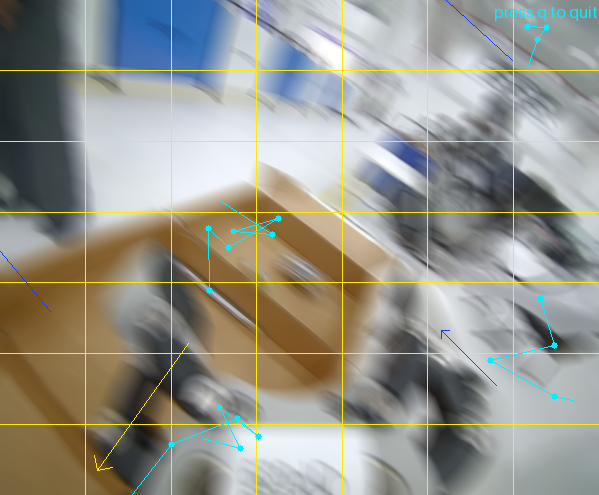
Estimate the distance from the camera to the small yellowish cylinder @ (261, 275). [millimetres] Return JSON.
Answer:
{"estimate_mm": 375}
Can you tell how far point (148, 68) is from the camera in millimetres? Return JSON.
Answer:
{"estimate_mm": 2287}
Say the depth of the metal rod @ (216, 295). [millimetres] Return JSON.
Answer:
{"estimate_mm": 322}
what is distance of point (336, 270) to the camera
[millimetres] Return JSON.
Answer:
{"estimate_mm": 472}
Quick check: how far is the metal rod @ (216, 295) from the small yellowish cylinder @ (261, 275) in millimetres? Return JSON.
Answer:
{"estimate_mm": 82}
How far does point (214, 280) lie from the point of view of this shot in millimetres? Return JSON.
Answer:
{"estimate_mm": 328}
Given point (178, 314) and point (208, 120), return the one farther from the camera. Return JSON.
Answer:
{"estimate": "point (208, 120)"}
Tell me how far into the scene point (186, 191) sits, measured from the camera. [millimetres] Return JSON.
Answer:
{"estimate_mm": 1517}
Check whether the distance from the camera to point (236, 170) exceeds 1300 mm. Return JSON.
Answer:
{"estimate": true}
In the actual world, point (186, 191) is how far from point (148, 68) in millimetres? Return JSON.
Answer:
{"estimate_mm": 1946}
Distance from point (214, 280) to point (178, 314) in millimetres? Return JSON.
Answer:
{"estimate_mm": 257}
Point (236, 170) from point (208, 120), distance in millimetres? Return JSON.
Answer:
{"estimate_mm": 1007}
